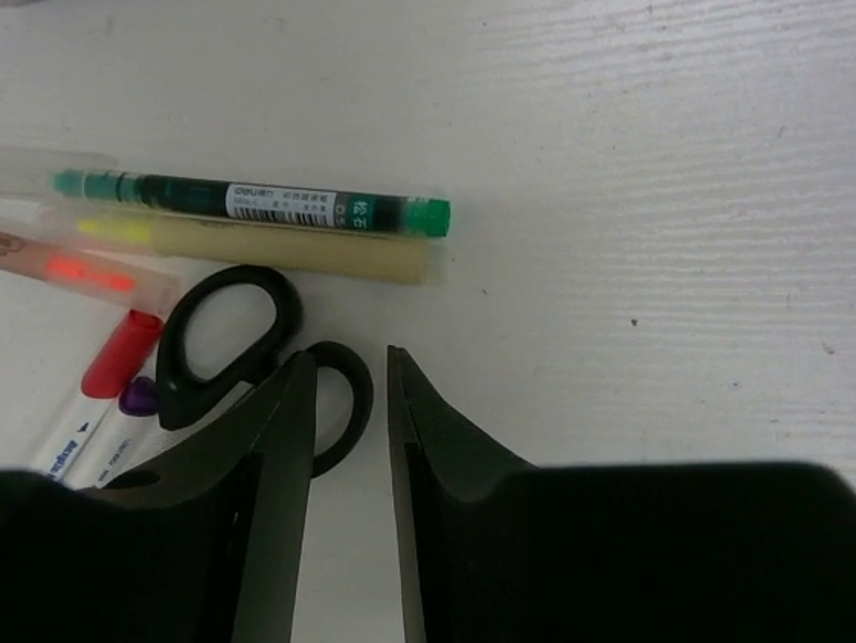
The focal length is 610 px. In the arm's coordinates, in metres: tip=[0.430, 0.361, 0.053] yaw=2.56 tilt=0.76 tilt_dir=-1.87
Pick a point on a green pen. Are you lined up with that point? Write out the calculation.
Green pen: at (8, 171)
Going straight down, the gripper lands at: (371, 343)
Offset right in the picture ≈ -0.110 m
Offset up in the picture ≈ 0.050 m
Picture right, in the arm's axes = (cos(yaw), sin(yaw)) = (cos(2.56), sin(2.56)) = (-0.836, 0.549)
Picture up, in the arm's axes = (-sin(yaw), cos(yaw)) = (-0.549, -0.836)
Move = offset right * picture right + offset up * picture up = -0.110 * (-0.836, 0.549) + 0.050 * (-0.549, -0.836) = (0.065, -0.102) m
New position = tip + move = (0.430, 0.361) + (0.065, -0.102) = (0.495, 0.259) m
Distance to move = sqrt(0.065^2 + (-0.102)^2) = 0.121 m
Lined up (within 0.02 m)? 0.121 >= 0.02, so no
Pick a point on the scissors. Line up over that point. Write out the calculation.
Scissors: at (188, 394)
Going straight down, the gripper lands at: (371, 343)
Offset right in the picture ≈ -0.055 m
Offset up in the picture ≈ -0.017 m
Picture right, in the arm's axes = (cos(yaw), sin(yaw)) = (cos(2.56), sin(2.56)) = (-0.836, 0.549)
Picture up, in the arm's axes = (-sin(yaw), cos(yaw)) = (-0.549, -0.836)
Move = offset right * picture right + offset up * picture up = -0.055 * (-0.836, 0.549) + (-0.017) * (-0.549, -0.836) = (0.055, -0.016) m
New position = tip + move = (0.430, 0.361) + (0.055, -0.016) = (0.485, 0.345) m
Distance to move = sqrt(0.055^2 + (-0.016)^2) = 0.057 m
Lined up to begin with (within 0.02 m)? 0.057 >= 0.02, so no
